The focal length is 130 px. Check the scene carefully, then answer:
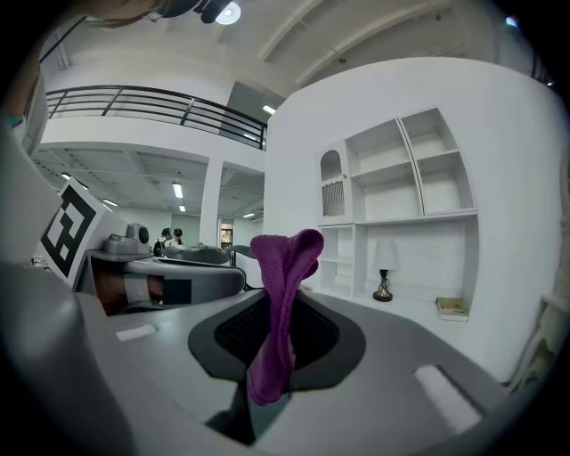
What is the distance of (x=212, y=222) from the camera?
68.96 inches

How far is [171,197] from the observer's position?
3738 mm

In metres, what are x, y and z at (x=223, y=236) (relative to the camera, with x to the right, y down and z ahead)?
(-2.165, 0.459, 4.565)

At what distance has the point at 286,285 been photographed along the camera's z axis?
0.309 feet

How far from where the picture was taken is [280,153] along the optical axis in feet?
6.49

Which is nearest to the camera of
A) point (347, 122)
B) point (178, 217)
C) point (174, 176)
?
point (347, 122)

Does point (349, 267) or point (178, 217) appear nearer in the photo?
point (349, 267)

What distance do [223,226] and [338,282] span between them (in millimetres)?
4436

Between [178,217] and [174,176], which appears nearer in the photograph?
[174,176]

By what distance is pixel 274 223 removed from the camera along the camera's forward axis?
1963 millimetres

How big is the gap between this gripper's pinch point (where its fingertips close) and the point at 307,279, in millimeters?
1411

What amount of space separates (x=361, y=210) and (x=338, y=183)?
25.2 centimetres

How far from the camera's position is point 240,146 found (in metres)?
2.07

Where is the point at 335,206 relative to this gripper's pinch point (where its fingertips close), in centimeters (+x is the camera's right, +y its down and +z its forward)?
(37.0, -17.6, 80.0)

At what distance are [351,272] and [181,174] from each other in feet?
12.00

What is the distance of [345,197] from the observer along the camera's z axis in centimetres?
84.7

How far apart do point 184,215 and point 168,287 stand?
583.3 cm

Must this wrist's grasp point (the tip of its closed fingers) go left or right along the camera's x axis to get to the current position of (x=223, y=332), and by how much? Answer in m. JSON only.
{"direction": "left", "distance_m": 0.022}

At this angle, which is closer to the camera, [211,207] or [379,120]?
[379,120]

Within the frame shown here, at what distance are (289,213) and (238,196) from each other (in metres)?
2.88

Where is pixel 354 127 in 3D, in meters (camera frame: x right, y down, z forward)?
(0.663, -0.904, 1.026)

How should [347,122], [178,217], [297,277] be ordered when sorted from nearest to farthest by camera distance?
1. [297,277]
2. [347,122]
3. [178,217]

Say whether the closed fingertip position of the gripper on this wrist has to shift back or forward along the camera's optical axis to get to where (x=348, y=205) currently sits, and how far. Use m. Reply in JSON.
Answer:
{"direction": "forward", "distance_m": 0.719}

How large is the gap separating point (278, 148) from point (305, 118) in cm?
65.7

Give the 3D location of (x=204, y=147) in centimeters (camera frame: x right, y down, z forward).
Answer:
(-119.9, -115.5, 170.7)

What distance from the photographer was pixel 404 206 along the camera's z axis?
72.8 cm

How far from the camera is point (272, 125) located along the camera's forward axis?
2.31 meters
